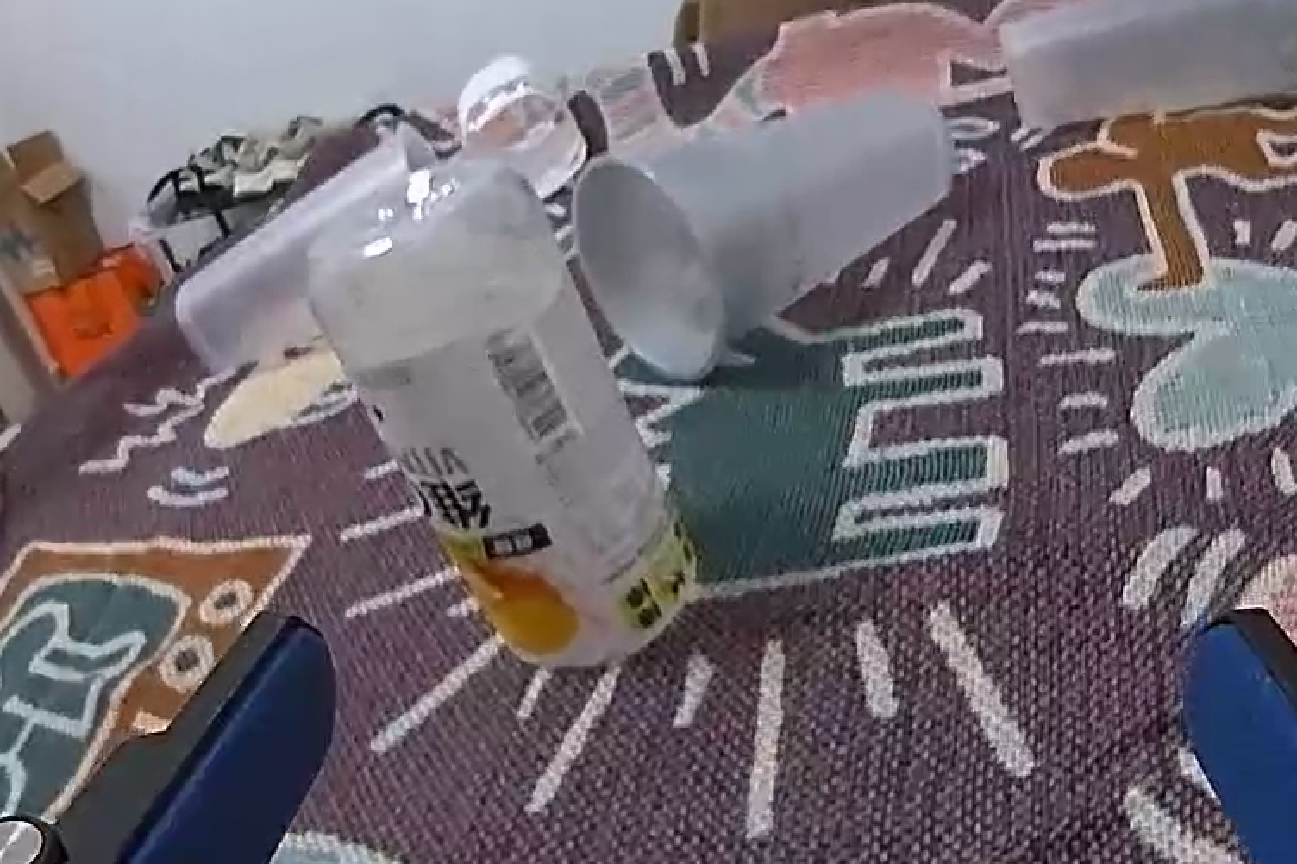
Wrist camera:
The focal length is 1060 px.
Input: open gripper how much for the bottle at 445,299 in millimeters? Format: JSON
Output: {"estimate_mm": 57}
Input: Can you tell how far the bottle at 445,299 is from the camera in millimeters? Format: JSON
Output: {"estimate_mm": 228}
